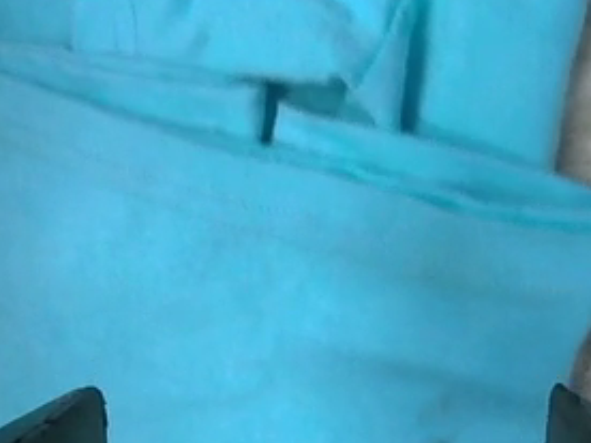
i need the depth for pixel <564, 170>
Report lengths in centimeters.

19.4

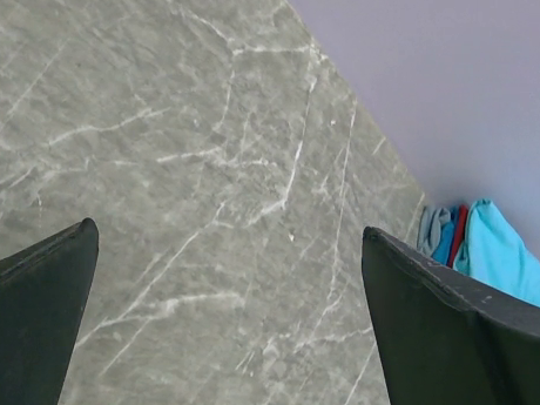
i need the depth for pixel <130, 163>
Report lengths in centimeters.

39.6

